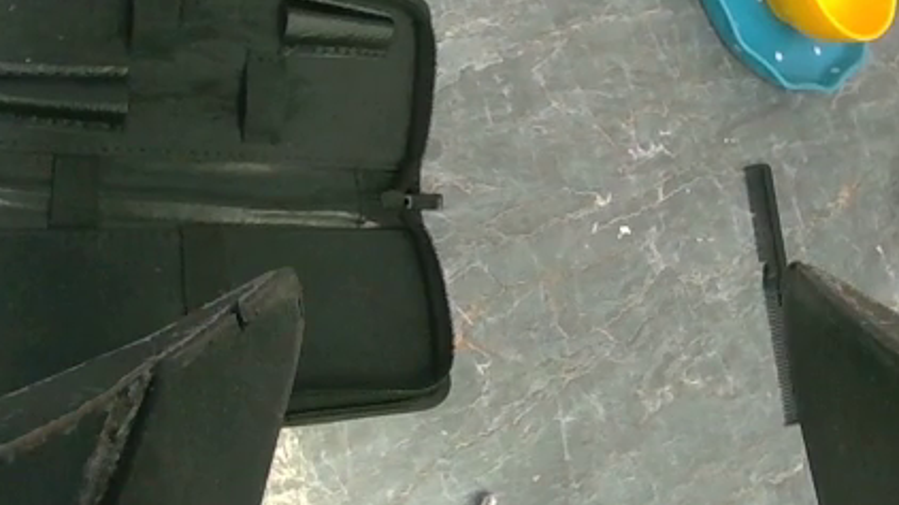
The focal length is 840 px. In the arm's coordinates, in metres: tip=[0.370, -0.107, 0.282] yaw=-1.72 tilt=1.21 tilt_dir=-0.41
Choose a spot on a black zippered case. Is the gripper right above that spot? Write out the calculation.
Black zippered case: pixel (137, 126)
Spot straight below the gripper: (204, 351)
Gap right in the picture ≈ -0.039 m
Gap up in the picture ≈ 0.092 m
Picture right, in the arm's axes = (cos(yaw), sin(yaw)) = (cos(-1.72), sin(-1.72)) = (-0.149, -0.989)
Picture up, in the arm's axes = (-sin(yaw), cos(yaw)) = (0.989, -0.149)
Move = gap right · picture right + gap up · picture up = -0.039 · (-0.149, -0.989) + 0.092 · (0.989, -0.149) = (0.097, 0.025) m
Target = tip + move = (0.370, -0.107) + (0.097, 0.025) = (0.467, -0.082) m
Distance to move = √(0.097² + 0.025²) = 0.100 m
Lined up (within 0.02 m)? 0.100 ≥ 0.02, so no
